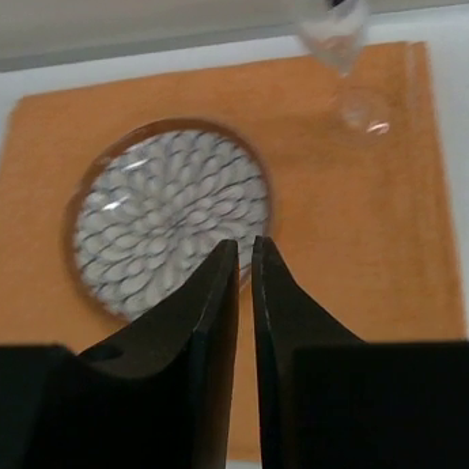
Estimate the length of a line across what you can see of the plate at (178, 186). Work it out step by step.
Physical span ≈ 19.4 cm
Edges: (68, 249), (265, 174)
Apparent span = √((265 − 68)² + (249 − 174)²) = 211 px
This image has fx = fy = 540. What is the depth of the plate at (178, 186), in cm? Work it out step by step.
Depth = focal length × physical span / apparent span = 540 × 19.4 / 211 = 49.6 cm
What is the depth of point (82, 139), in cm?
57.3
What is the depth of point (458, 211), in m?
0.458
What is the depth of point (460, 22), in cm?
54.0
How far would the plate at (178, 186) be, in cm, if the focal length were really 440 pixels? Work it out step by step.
Depth = focal length × physical span / apparent span = 440 × 19.4 / 211 = 40.5 cm
